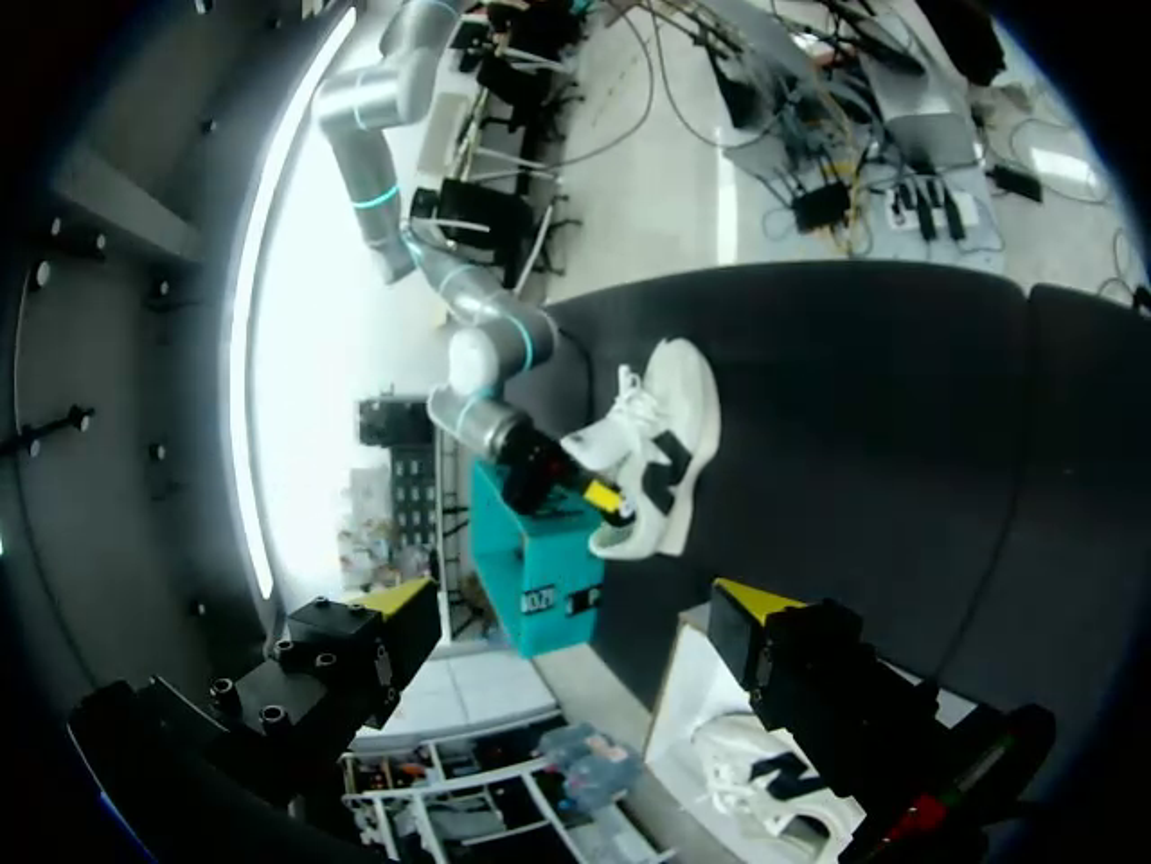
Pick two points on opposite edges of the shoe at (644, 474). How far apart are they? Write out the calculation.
Actual size: about 22.3 cm
Opposite edges: (635, 375), (652, 553)
Apparent size = sqrt((652 - 635)^2 + (553 - 375)^2) = 179 px
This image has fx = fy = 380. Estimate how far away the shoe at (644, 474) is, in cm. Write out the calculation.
Depth = focal length * actual size / apparent size = 380 * 22.3 / 179 = 47.3 cm
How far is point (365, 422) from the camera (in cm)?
260.6
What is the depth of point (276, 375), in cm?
242.6
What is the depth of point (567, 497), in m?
0.74
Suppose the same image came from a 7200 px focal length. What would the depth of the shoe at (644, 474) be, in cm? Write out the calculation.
Depth = focal length * actual size / apparent size = 7200 * 22.3 / 179 = 897.0 cm
